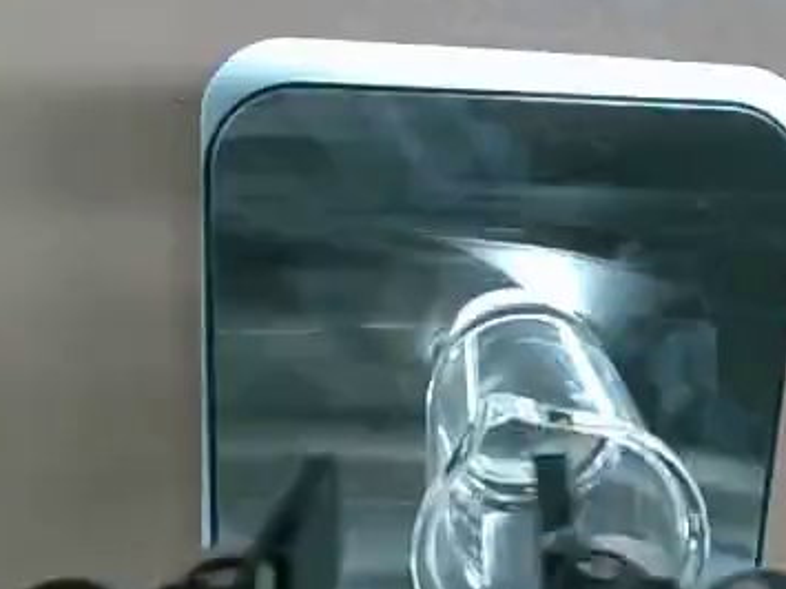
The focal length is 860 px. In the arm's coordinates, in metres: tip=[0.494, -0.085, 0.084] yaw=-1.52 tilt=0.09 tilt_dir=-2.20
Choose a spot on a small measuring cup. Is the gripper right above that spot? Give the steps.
Small measuring cup: pixel (490, 525)
Where the gripper would land: (440, 481)
Offset right in the picture: about 0.009 m
Offset up in the picture: about -0.004 m
Picture right, in the arm's axes = (cos(yaw), sin(yaw)) = (cos(-1.52), sin(-1.52)) = (0.051, -0.999)
Picture up, in the arm's axes = (-sin(yaw), cos(yaw)) = (0.999, 0.051)
Move = offset right * picture right + offset up * picture up = 0.009 * (0.051, -0.999) + (-0.004) * (0.999, 0.051) = (-0.004, -0.009) m
New position = tip + move = (0.494, -0.085) + (-0.004, -0.009) = (0.490, -0.094) m
Length of the move = sqrt((-0.004)^2 + (-0.009)^2) = 0.010 m
Lined up (within 0.02 m)? 0.010 < 0.02, so yes
